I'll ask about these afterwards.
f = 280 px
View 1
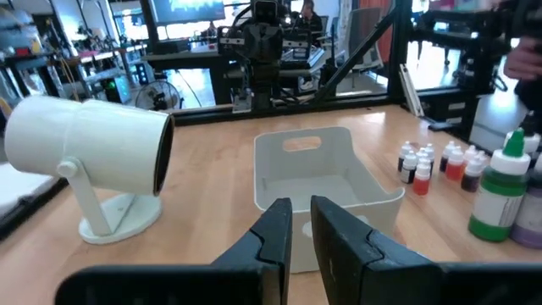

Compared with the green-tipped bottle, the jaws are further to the left in the image.
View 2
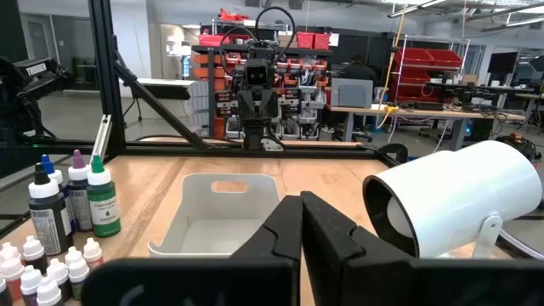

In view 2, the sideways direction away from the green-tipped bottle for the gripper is right.
